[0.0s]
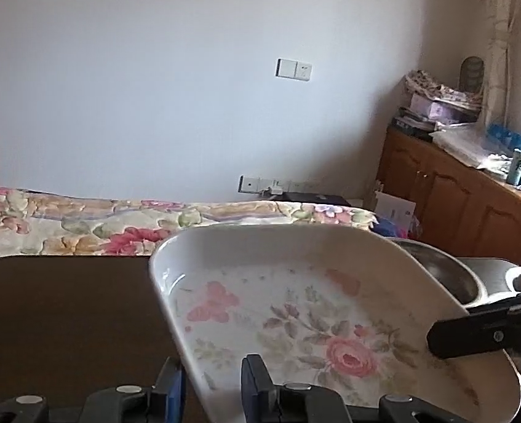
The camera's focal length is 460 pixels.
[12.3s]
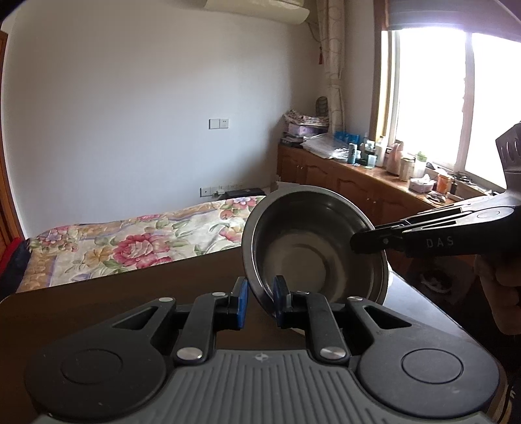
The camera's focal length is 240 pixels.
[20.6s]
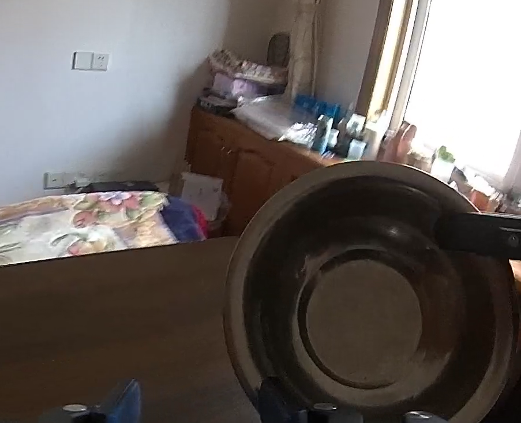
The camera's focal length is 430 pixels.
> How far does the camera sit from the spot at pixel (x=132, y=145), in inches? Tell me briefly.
The depth is 78.5 in.
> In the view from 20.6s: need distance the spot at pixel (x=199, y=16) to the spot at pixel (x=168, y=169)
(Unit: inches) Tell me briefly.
About 31.4 in, straight-line.
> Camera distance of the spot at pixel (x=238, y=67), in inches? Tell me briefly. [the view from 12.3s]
Somewhere near 63.1 in.
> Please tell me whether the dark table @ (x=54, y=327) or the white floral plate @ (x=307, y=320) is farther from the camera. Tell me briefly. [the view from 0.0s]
I think the dark table.
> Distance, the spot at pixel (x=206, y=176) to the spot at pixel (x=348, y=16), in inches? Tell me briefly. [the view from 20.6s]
Best guess: 39.2 in.
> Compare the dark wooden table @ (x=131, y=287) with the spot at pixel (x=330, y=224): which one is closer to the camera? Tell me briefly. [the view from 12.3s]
The spot at pixel (x=330, y=224), by the look of it.
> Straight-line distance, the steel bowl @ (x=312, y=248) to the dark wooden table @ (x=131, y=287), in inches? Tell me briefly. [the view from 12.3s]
9.8 in
